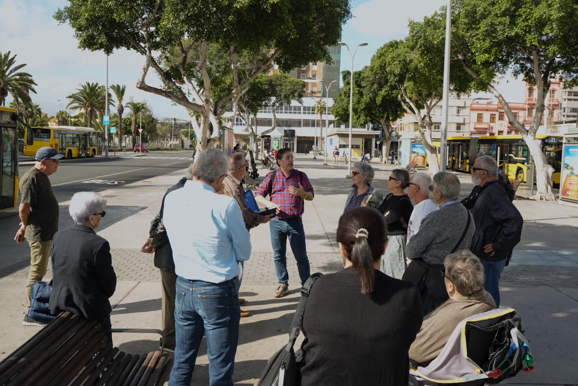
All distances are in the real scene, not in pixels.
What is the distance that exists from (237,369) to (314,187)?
56.5ft

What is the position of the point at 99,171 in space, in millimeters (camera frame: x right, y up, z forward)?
(-10252, 1151, 27406)

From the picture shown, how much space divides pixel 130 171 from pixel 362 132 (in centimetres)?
3232

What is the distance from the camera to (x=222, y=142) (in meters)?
22.5

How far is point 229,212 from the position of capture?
9.69ft

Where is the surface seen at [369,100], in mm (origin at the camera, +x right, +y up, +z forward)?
(6895, 7933, 43531)

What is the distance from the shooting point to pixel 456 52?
18.7m

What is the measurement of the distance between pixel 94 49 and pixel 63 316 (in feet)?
51.5

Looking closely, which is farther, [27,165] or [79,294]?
[27,165]

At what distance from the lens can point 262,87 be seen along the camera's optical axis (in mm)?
47500

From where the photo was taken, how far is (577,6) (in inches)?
598

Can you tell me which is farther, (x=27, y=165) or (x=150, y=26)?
(x=27, y=165)

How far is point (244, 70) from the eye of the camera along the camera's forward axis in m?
30.0

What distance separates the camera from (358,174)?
5.20 metres

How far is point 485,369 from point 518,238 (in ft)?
6.74

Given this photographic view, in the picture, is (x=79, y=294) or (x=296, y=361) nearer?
(x=296, y=361)

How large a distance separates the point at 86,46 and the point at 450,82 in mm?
18218

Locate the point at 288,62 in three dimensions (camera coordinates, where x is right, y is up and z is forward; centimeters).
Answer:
(-3, 501, 1944)

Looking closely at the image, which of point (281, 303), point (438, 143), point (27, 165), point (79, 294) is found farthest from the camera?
point (438, 143)

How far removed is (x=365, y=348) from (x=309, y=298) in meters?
0.31

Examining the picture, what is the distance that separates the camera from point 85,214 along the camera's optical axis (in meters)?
3.44

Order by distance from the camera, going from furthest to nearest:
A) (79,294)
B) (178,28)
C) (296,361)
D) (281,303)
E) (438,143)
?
(438,143) > (178,28) > (281,303) > (79,294) > (296,361)

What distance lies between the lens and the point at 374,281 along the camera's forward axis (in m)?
2.09
